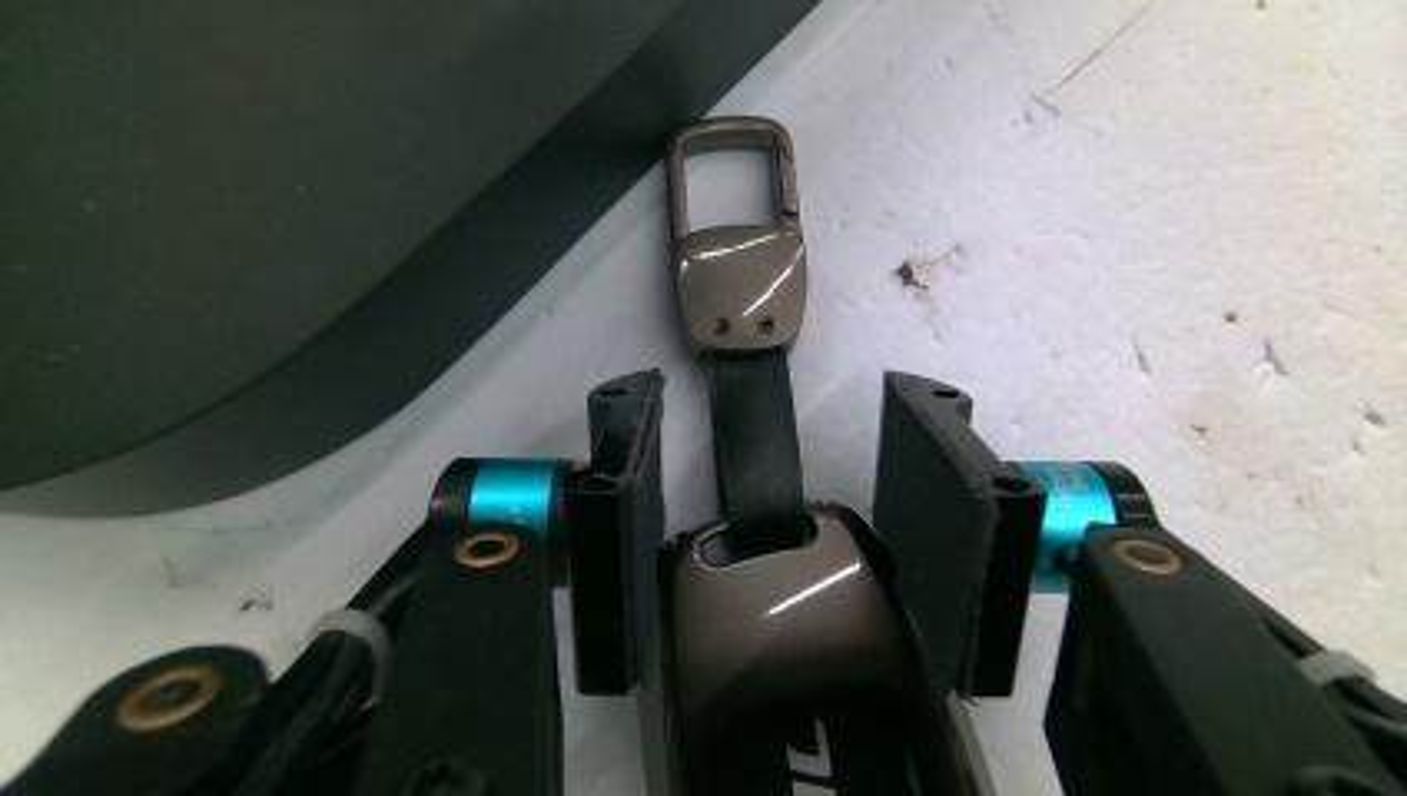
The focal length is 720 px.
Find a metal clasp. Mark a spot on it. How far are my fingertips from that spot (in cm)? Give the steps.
Where the fingertips would meet: pixel (765, 445), depth ≈ 11.4 cm
Metal clasp: pixel (741, 260), depth ≈ 11.0 cm
Forward = object depth − fingertip depth = 11.0 − 11.4 = -0.4 cm
Right of the fingertips ≈ -0.4 cm
Down from the fingertips ≈ -2.8 cm
Straight-line distance = √(forward² + right² + down²) = √((-0.4)² + (-0.4)² + (-2.8)²) = 2.9 cm
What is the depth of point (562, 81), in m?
0.128
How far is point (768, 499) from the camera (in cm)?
9.7
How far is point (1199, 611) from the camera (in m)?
0.058
